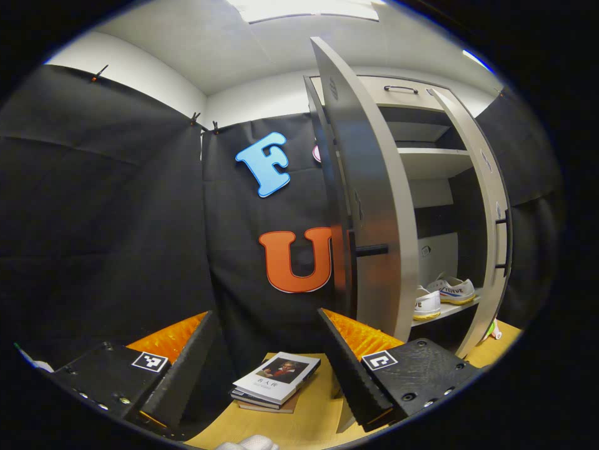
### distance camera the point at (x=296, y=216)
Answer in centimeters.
approx. 93.0 centimeters

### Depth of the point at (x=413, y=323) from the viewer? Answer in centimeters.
approx. 36.0 centimeters

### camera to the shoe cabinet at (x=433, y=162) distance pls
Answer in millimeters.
approx. 433 millimeters

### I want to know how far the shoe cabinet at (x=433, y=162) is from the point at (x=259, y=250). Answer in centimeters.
approx. 80.4 centimeters

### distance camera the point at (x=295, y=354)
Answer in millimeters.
approx. 853 millimeters

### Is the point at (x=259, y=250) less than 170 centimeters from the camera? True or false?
true

